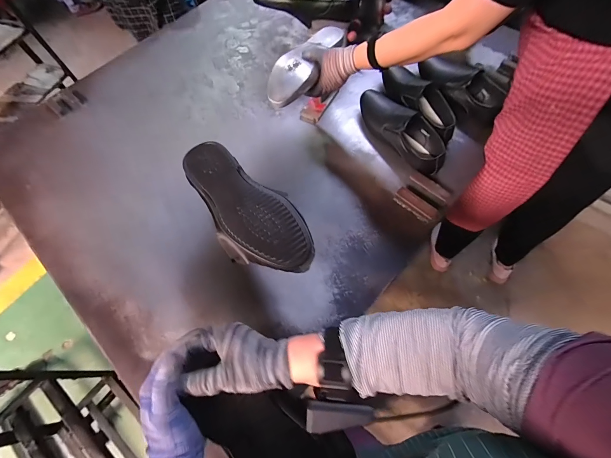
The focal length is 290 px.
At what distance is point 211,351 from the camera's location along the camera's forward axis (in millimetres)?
327

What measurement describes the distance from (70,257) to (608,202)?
2.109 meters

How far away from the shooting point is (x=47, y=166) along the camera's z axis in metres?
0.828

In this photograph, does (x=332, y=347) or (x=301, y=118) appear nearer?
(x=332, y=347)

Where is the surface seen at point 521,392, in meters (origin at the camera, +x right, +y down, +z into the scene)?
(0.158, 0.120, 0.210)

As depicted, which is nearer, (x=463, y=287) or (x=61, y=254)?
(x=61, y=254)

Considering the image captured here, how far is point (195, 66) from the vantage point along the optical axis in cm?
96.7

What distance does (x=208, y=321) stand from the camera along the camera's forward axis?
62.0 cm

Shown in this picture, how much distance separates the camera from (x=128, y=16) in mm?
1406

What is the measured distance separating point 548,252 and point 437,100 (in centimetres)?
102.7

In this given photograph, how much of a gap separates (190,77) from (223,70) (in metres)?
0.110

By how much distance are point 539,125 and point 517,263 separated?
877 mm

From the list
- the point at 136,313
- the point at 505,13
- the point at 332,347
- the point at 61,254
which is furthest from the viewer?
the point at 61,254

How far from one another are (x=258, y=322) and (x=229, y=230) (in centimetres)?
23.4

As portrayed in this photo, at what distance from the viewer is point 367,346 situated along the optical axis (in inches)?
12.00

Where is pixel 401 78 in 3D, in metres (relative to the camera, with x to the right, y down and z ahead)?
(0.262, -0.412, 0.789)

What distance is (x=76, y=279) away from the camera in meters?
0.673

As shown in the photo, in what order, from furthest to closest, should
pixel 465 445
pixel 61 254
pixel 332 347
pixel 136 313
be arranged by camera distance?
pixel 61 254 → pixel 136 313 → pixel 332 347 → pixel 465 445

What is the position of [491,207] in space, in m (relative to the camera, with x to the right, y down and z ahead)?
(0.520, -0.060, 0.806)

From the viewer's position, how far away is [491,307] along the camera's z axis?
51.73 inches

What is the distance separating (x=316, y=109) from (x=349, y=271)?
0.476 metres

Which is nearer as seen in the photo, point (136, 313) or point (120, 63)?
point (136, 313)

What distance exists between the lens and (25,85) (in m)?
1.558
